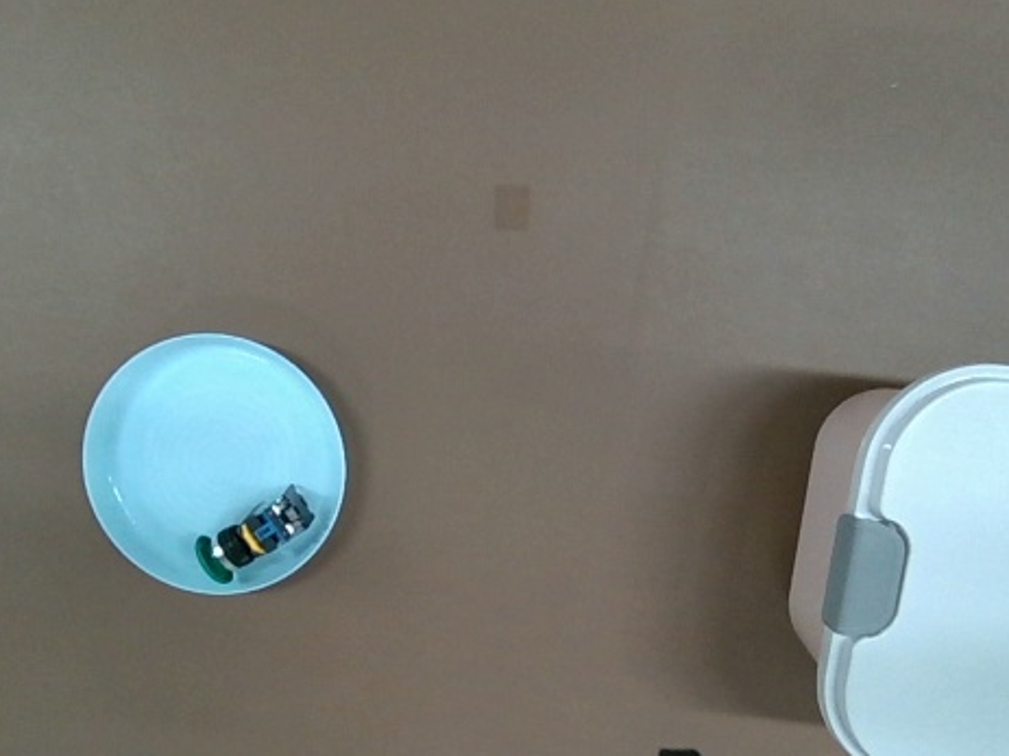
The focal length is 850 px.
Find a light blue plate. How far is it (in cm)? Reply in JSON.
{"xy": [210, 421], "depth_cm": 60.0}
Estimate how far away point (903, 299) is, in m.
0.577
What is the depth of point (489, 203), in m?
0.574
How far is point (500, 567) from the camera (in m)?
0.613
